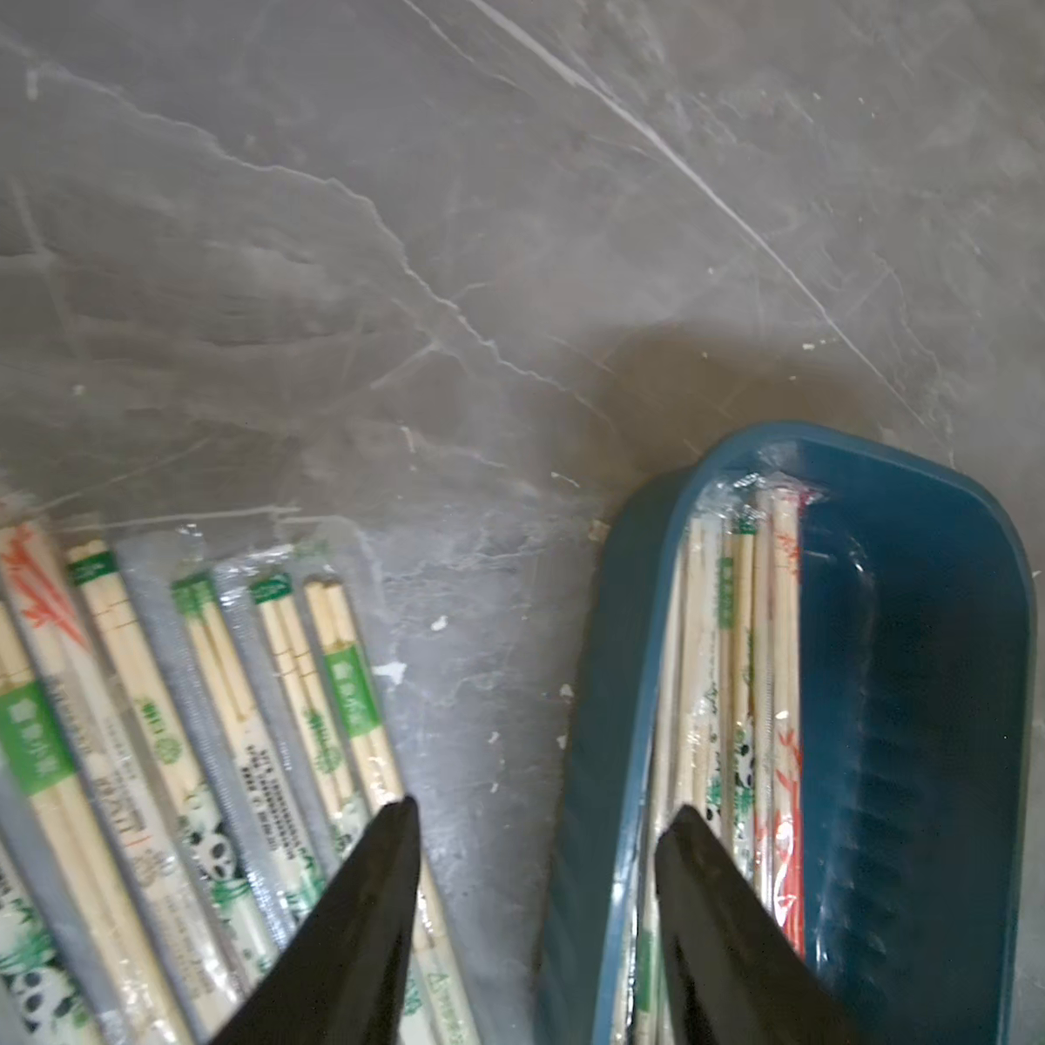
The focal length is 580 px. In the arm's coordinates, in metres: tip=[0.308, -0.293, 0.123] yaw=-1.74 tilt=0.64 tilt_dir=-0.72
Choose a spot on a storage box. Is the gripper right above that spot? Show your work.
Storage box: at (907, 469)
Where the gripper would land: (406, 688)
Offset right in the picture ~ 0.155 m
Offset up in the picture ~ 0.069 m
Picture right, in the arm's axes = (cos(yaw), sin(yaw)) = (cos(-1.74), sin(-1.74)) = (-0.168, -0.986)
Picture up, in the arm's axes = (-sin(yaw), cos(yaw)) = (0.986, -0.168)
Move = offset right * picture right + offset up * picture up = 0.155 * (-0.168, -0.986) + 0.069 * (0.986, -0.168) = (0.042, -0.164) m
New position = tip + move = (0.308, -0.293) + (0.042, -0.164) = (0.350, -0.457) m
Distance to move = sqrt(0.042**2 + (-0.164)**2) = 0.169 m
Lined up (within 0.02 m)? 0.169 >= 0.02, so no
